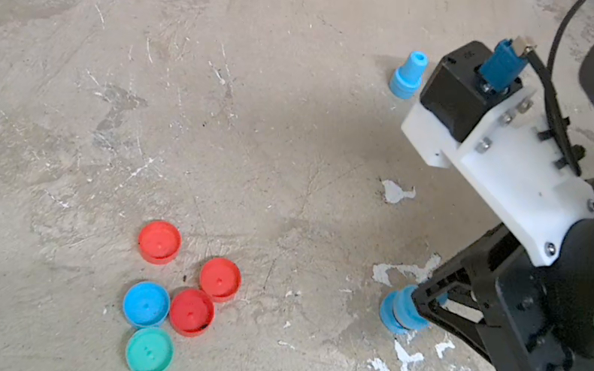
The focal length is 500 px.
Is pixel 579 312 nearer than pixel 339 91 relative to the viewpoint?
Yes

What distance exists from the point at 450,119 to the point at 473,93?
0.69 inches

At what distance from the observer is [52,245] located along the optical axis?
309mm

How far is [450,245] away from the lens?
1.294ft

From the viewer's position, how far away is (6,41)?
1.246 feet

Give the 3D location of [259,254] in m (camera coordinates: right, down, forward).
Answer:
(-0.025, 0.044, 0.344)

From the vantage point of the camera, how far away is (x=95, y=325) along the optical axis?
291 mm

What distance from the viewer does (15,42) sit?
0.382m

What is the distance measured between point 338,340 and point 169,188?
15.0 cm

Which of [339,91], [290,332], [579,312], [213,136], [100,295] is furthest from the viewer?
[339,91]

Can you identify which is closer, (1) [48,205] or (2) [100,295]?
(2) [100,295]

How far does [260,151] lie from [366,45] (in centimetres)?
17.9

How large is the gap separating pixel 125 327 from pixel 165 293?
2.8 cm

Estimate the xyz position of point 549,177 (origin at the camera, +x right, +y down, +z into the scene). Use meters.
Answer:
(0.109, -0.003, 0.217)

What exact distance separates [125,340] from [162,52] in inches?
8.84

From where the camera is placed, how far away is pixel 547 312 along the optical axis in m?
0.212

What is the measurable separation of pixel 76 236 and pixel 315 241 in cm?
15.7

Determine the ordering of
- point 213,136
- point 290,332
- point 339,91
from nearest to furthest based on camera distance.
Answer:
point 290,332 < point 213,136 < point 339,91

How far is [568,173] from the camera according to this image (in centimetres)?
22.0

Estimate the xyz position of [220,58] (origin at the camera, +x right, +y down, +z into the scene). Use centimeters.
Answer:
(-6.5, -10.1, 43.4)

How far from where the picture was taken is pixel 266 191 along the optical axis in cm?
37.2

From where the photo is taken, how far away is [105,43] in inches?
15.96

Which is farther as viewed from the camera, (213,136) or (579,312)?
(213,136)
